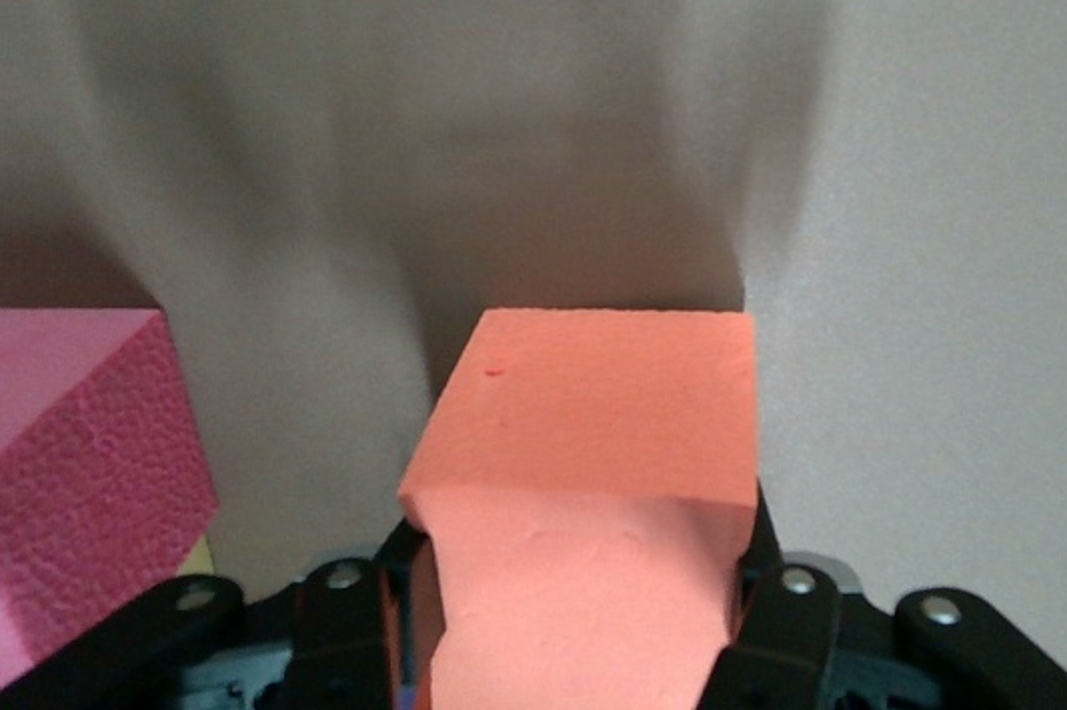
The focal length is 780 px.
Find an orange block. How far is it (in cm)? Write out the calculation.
Pixel: (579, 483)
Endpoints: (407, 512), (753, 512)
Size in pixels = 753 - 407 = 346 px
Actual size ≈ 5.6 cm
Distance from the camera = focal length · actual size / size in pixels = 780 · 5.6 / 346 = 12.6 cm
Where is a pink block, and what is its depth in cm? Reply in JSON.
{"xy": [107, 499], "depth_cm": 15.5}
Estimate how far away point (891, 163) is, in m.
0.162
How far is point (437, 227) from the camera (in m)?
0.166
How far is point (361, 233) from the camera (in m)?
0.166
